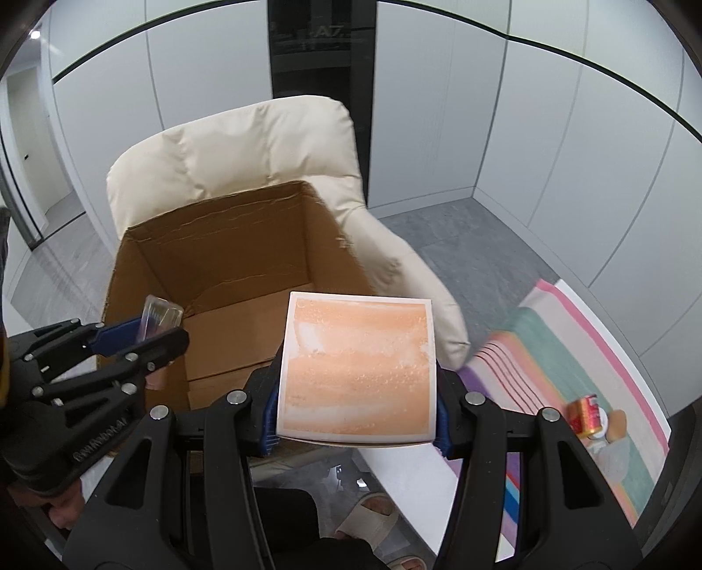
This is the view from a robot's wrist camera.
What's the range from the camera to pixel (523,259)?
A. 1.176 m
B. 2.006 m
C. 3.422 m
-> A. 1.176 m
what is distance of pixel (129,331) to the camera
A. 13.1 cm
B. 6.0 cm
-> A. 13.1 cm
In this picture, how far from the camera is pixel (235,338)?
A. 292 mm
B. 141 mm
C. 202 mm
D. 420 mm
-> D. 420 mm
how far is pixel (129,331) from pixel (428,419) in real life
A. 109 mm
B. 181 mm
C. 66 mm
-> B. 181 mm
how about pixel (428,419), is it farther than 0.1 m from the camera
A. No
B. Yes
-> A. No
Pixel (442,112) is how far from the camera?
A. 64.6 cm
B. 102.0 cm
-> B. 102.0 cm
